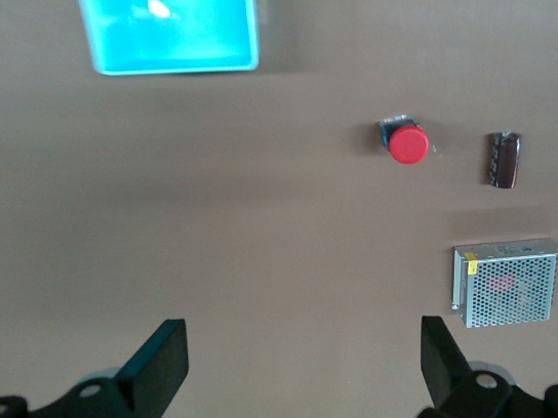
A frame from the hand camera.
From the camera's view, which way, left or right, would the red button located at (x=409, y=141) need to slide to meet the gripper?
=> Left
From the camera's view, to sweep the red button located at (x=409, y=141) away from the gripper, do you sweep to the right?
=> Yes
